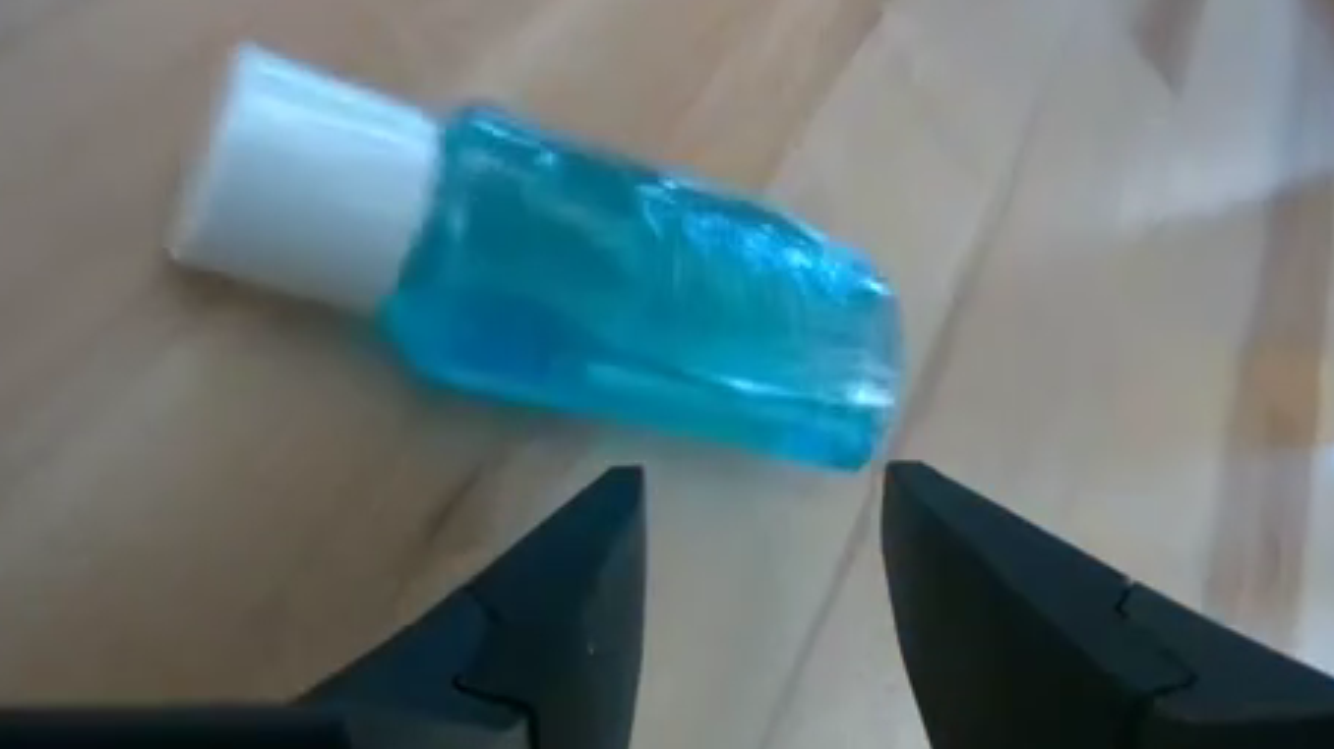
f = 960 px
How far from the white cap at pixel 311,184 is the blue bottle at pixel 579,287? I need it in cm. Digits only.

2.9

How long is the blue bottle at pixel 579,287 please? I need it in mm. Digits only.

86

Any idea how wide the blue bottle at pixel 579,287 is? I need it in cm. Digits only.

3.0

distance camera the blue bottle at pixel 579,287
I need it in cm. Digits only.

10.2

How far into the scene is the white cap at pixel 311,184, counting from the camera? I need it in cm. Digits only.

9.0

